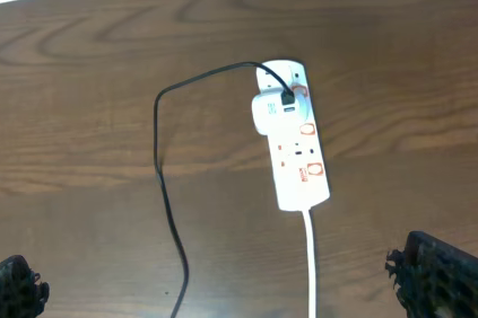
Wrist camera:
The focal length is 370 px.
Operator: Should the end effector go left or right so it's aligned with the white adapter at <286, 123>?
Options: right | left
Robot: right
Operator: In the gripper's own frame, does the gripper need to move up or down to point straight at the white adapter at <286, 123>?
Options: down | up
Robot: down
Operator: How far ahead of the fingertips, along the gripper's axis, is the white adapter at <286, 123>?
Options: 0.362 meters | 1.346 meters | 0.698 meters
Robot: 0.362 meters
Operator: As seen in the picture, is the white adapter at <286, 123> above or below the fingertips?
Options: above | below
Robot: above
